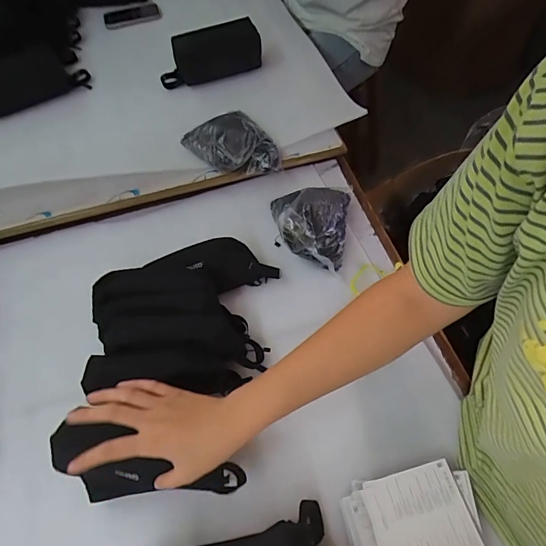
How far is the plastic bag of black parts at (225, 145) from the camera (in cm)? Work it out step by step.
Opposite edges: (180, 143), (275, 143)
Actual size ≈ 17.6 cm
Apparent size = 275 - 180 = 95 px
Focal length ≈ 420 px
Depth = focal length · actual size / apparent size = 420 · 17.6 / 95 = 77.8 cm
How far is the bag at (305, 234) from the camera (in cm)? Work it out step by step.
Opposite edges: (325, 187), (326, 268)
Actual size ≈ 13.5 cm
Apparent size = √((326 - 325)² + (268 - 187)²) = 81 px
Depth = focal length · actual size / apparent size = 420 · 13.5 / 81 = 70.0 cm
